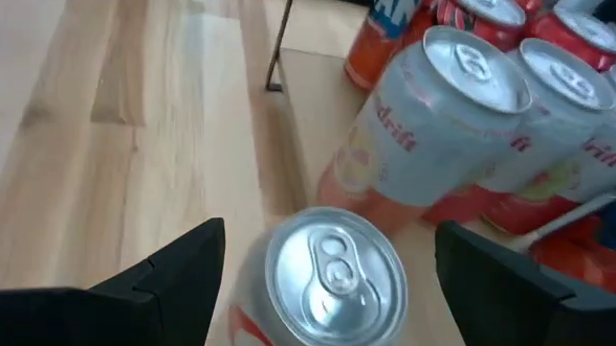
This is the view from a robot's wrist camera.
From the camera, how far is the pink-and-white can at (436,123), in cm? 14.4 cm
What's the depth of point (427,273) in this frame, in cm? 22.9 cm
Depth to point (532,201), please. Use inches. 9.4 in
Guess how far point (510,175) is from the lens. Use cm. 19.9 cm
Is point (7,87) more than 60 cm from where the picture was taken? no
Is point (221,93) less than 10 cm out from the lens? no
